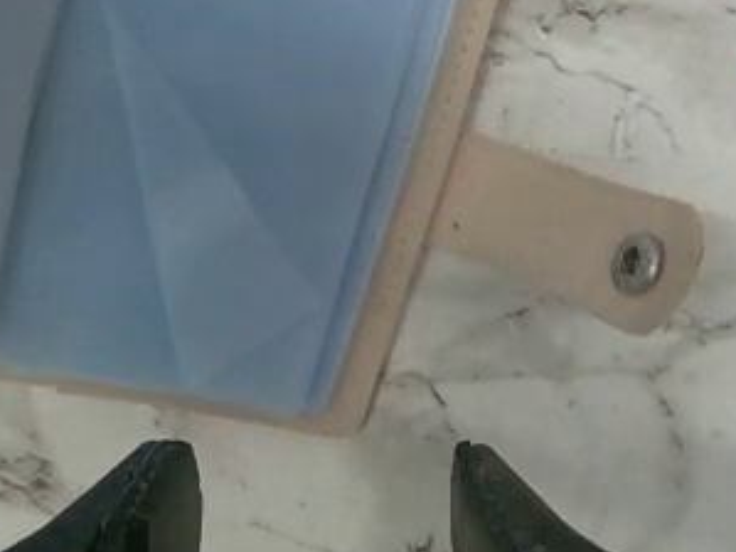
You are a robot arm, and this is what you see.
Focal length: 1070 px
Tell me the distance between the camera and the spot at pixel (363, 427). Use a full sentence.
From the viewpoint of this photo, the spot at pixel (363, 427) is 209 millimeters away.
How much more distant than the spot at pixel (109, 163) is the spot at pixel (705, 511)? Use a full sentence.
The range offset of the spot at pixel (705, 511) beyond the spot at pixel (109, 163) is 29 millimeters.
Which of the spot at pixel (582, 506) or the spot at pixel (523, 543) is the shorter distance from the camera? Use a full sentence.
Of the spot at pixel (582, 506) and the spot at pixel (523, 543), the shallower in depth is the spot at pixel (523, 543).
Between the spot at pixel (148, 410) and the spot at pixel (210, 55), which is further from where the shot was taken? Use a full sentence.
Depth comparison of the spot at pixel (210, 55) and the spot at pixel (148, 410): the farther is the spot at pixel (148, 410).
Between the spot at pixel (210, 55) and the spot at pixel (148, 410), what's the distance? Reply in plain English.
Straight-line distance, the spot at pixel (210, 55) to the spot at pixel (148, 410): 87 millimeters.
